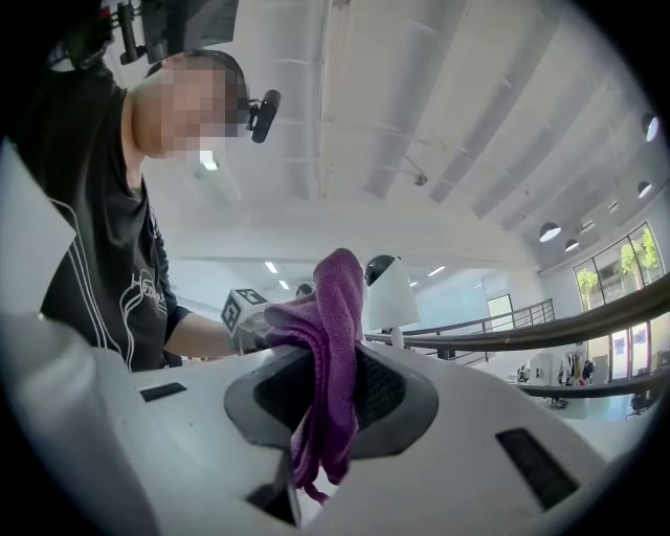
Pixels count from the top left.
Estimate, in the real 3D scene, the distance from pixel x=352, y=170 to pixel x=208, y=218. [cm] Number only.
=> 306
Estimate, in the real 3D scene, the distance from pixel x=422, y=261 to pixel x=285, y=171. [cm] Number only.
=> 308
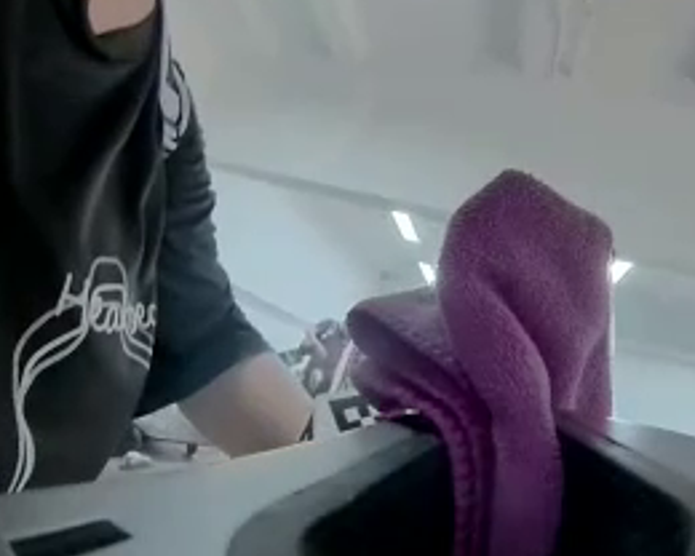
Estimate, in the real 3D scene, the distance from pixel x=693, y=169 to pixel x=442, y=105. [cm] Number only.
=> 196
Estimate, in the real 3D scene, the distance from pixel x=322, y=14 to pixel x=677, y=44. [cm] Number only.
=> 272
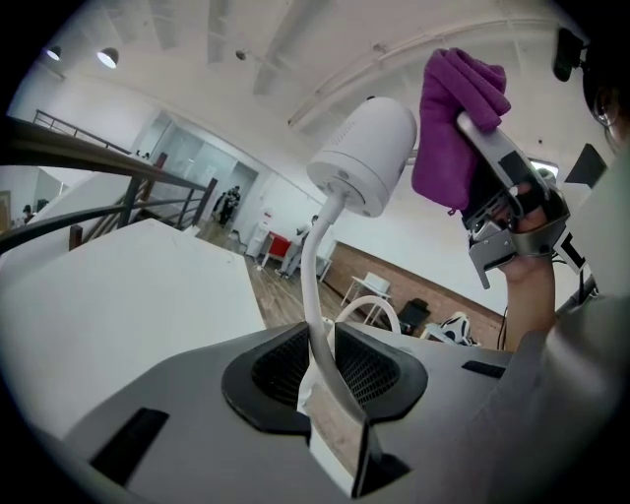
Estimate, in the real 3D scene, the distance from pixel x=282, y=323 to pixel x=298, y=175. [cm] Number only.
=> 370
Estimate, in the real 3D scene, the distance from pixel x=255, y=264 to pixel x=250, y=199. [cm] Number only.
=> 294
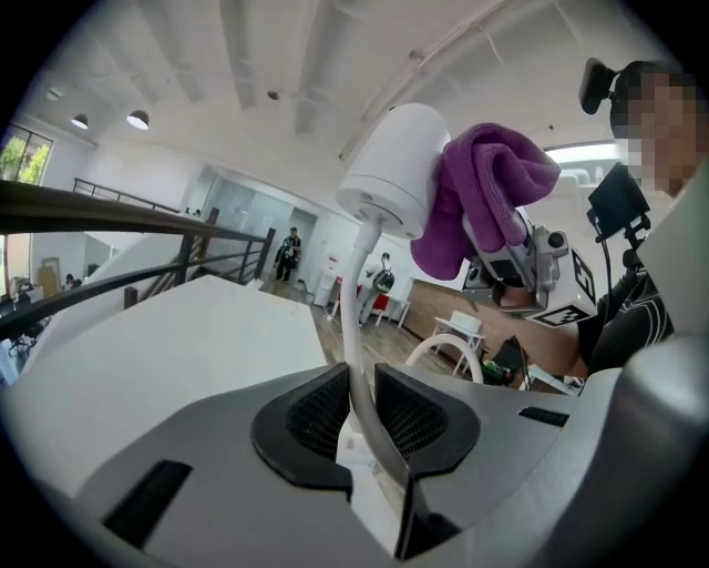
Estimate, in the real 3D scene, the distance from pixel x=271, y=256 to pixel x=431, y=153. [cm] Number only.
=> 589
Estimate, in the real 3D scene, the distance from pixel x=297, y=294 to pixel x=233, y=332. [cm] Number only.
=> 379
